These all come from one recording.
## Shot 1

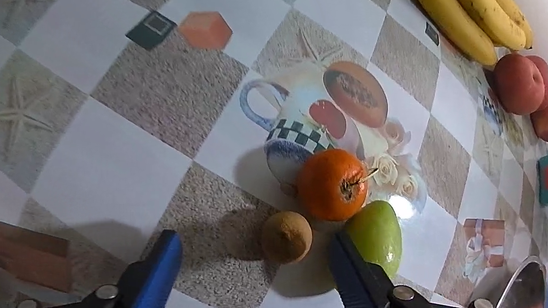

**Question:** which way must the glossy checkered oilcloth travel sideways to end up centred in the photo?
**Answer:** right

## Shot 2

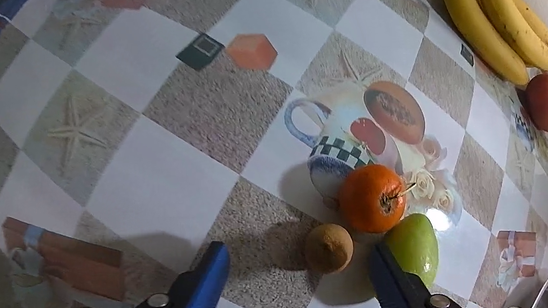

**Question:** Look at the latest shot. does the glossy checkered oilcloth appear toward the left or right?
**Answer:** left

